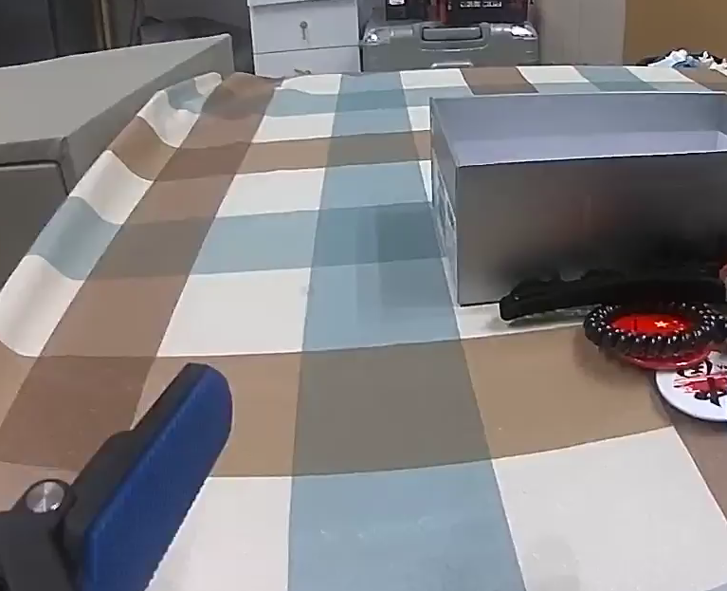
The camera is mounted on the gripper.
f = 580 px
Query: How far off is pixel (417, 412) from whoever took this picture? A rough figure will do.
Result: Roughly 20cm
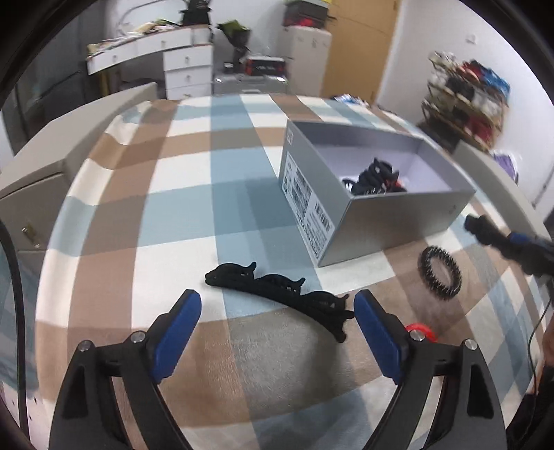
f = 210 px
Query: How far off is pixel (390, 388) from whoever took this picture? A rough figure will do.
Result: Roughly 10cm
